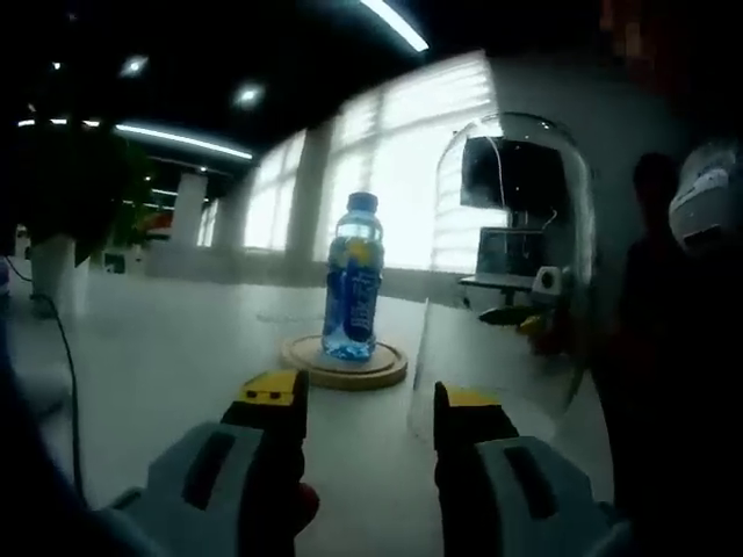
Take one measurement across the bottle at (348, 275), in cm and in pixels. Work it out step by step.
True size ≈ 6.4 cm
Endpoints: (328, 274), (380, 278)
Apparent size = √((380 − 328)² + (278 − 274)²) = 52 px
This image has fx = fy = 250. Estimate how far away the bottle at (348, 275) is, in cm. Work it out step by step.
Depth = focal length × true size ÷ apparent size = 250 × 6.4 ÷ 52 = 30.8 cm
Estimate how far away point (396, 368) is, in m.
0.288
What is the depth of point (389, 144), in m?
1.894
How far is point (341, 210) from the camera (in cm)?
221.1
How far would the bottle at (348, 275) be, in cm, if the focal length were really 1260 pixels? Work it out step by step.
Depth = focal length × true size ÷ apparent size = 1260 × 6.4 ÷ 52 = 155.1 cm
